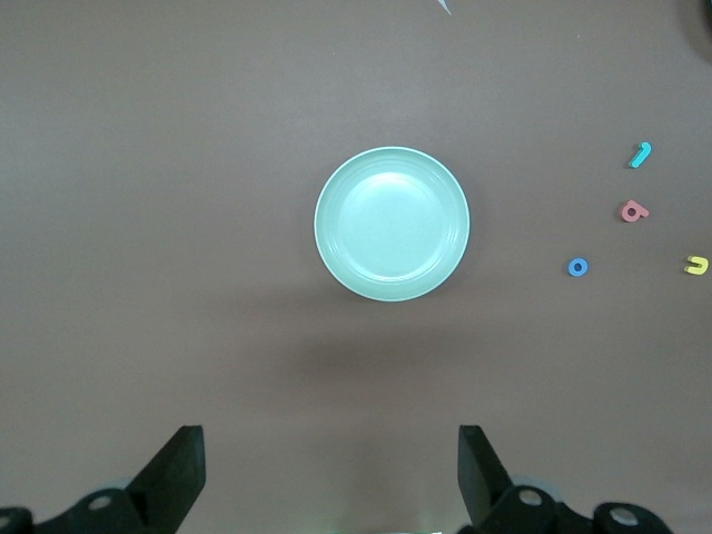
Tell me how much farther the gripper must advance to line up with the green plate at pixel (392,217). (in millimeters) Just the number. 412
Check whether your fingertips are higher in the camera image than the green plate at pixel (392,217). no
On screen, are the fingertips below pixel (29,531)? no
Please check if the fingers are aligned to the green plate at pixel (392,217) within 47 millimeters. no
